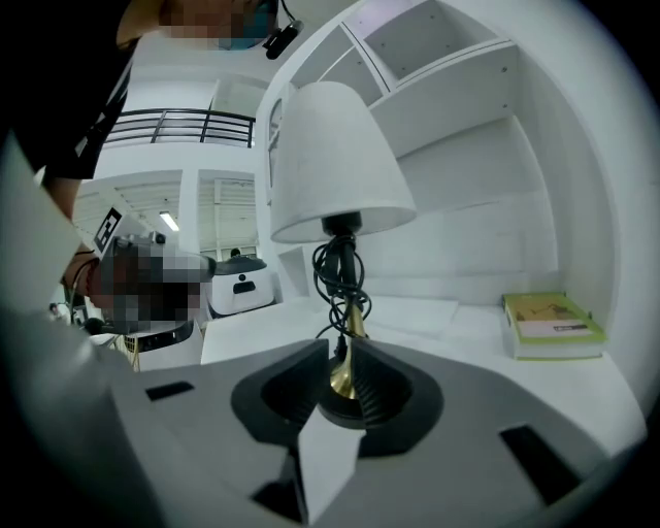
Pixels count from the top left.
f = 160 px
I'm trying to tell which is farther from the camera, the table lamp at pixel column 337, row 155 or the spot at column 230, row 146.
The spot at column 230, row 146.
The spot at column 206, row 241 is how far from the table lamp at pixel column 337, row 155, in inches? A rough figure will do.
192 in.
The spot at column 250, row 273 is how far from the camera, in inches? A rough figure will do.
44 in.
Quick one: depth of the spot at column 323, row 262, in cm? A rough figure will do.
16 cm.
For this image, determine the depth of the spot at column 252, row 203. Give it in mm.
3104 mm.
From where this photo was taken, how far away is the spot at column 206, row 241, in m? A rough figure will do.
3.56 m.
